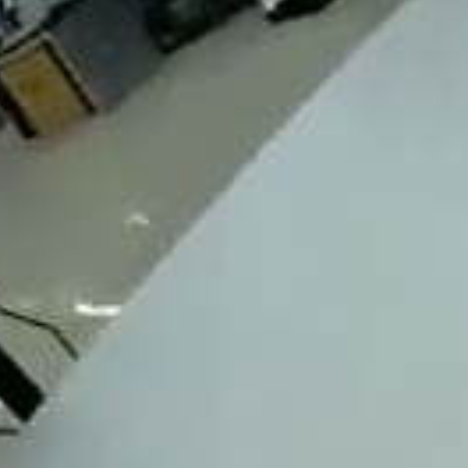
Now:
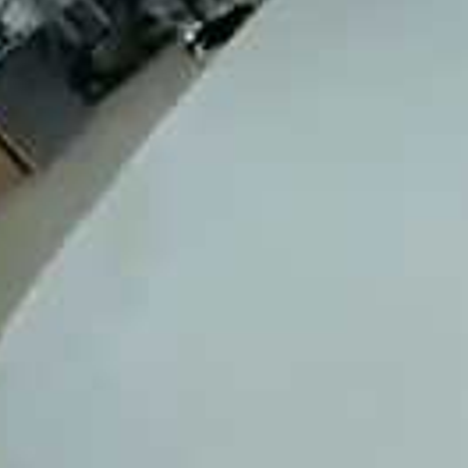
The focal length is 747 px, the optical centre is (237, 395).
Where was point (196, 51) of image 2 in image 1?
[276, 20]
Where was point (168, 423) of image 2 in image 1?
[322, 385]
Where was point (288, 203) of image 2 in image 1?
[423, 222]
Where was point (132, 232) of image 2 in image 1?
[270, 214]
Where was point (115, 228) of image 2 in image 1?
[250, 206]
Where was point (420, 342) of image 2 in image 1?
out of view
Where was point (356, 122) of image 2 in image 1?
out of view
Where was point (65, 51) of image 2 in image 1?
out of view
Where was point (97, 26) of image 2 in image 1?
out of view
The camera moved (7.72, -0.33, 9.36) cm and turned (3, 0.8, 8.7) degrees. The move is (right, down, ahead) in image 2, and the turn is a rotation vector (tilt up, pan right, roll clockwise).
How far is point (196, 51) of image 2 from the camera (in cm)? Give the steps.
Match in image 1: (276, 20)
Lens distortion: too large to triangulate
Depth: about 400.4 cm
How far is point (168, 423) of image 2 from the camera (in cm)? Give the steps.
Match in image 1: (322, 385)
Lens distortion: small
Without the rotation = (322, 385) rotated by (-3, -0.8, -8.7) degrees = (312, 412)
Shift in x = 312 - 168 = 144 px
Pixels from centre = 312 - 237 = 75 px
Depth = (focal length * move right - pixels from centre * move ahead) / shift = (747 * 7.72 - 75 * 9.36) / 144 = (5766.84 - 702) / 144 = 5064.84 / 144 = 35.2 cm
